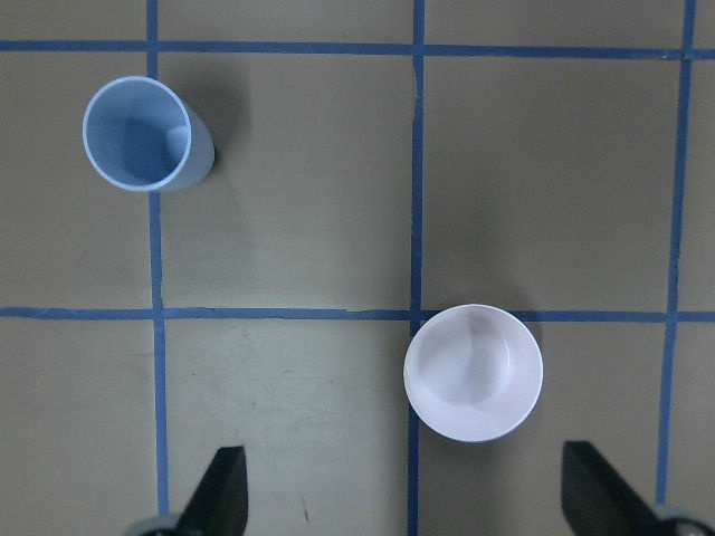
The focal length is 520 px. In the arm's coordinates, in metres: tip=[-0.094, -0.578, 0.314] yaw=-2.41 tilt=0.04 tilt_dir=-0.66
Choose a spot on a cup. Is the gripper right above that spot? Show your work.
Cup: pixel (148, 144)
Spot straight below the gripper: (376, 306)
Gap right in the picture ≈ -0.204 m
Gap up in the picture ≈ 0.150 m
Picture right, in the arm's axes = (cos(yaw), sin(yaw)) = (cos(-2.41), sin(-2.41)) = (-0.744, -0.668)
Picture up, in the arm's axes = (-sin(yaw), cos(yaw)) = (0.668, -0.744)
Move = gap right × picture right + gap up × picture up = -0.204 × (-0.744, -0.668) + 0.150 × (0.668, -0.744) = (0.252, 0.025) m
Goal = tip + move = (-0.094, -0.578) + (0.252, 0.025) = (0.158, -0.553) m
Length of the move = √(0.252² + 0.025²) = 0.253 m
Lined up (within 0.02 m)? 0.253 ≥ 0.02, so no
